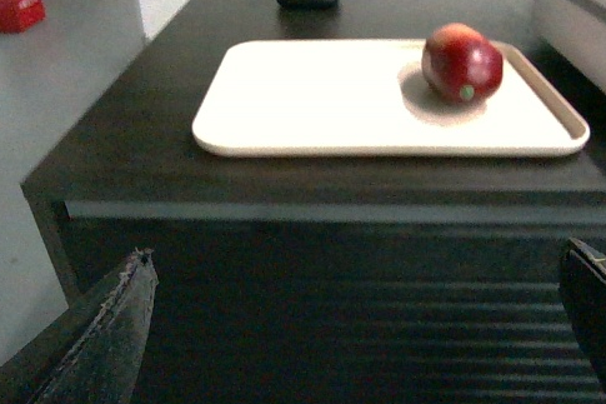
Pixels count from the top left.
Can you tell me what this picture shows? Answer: A shiny, rounded reddish object that looks like a fruit sits toward the right side of a cream-coloured tray on a dark table, with dark gripper parts at the lower edges of the view.
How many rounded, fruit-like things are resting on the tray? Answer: Just one.
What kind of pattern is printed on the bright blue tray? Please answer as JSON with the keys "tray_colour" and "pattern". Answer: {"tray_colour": "cream or beige, not bright blue", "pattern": "none visible, it looks plain"}
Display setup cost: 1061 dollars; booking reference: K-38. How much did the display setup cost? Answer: The display setup cost 1061 dollars.
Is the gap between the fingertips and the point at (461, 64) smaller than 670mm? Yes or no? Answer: yes
